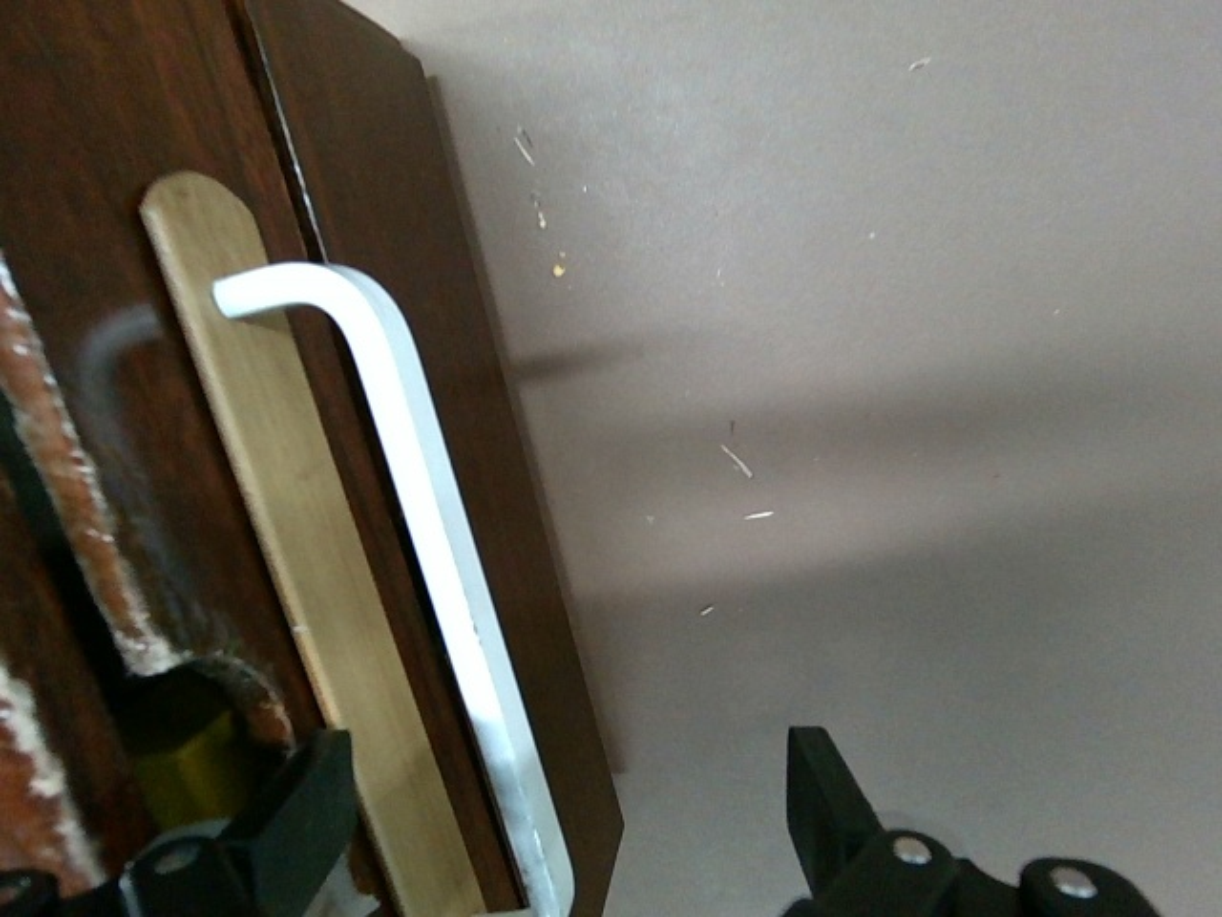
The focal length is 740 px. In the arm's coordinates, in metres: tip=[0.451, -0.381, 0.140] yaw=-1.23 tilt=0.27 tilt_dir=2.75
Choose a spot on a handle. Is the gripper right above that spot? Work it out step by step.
Handle: at (346, 295)
Going straight down, the gripper lands at: (655, 519)
Offset right in the image ≈ -0.041 m
Offset up in the image ≈ 0.099 m
Image right, in the arm's axes = (cos(yaw), sin(yaw)) = (cos(-1.23), sin(-1.23)) = (0.334, -0.942)
Image up, in the arm's axes = (-sin(yaw), cos(yaw)) = (0.942, 0.334)
Move = offset right · image right + offset up · image up = -0.041 · (0.334, -0.942) + 0.099 · (0.942, 0.334) = (0.080, 0.072) m
Goal = tip + move = (0.451, -0.381) + (0.080, 0.072) = (0.531, -0.309) m
Length of the move = √(0.080² + 0.072²) = 0.108 m
Lined up (within 0.02 m)? 0.108 ≥ 0.02, so no
